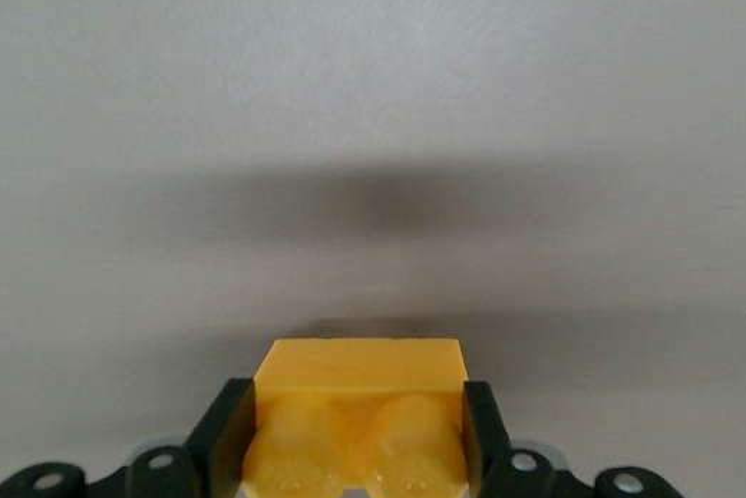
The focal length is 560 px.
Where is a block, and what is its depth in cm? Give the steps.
Position in the image: (359, 381)
Edges: (257, 430), (459, 430)
Size in the image = 459 - 257 = 202 px
True size ≈ 5.1 cm
Depth = focal length * true size / size in the image = 560 * 5.1 / 202 = 14.1 cm
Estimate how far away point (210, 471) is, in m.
0.120
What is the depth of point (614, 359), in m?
0.222
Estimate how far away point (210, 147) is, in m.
0.205
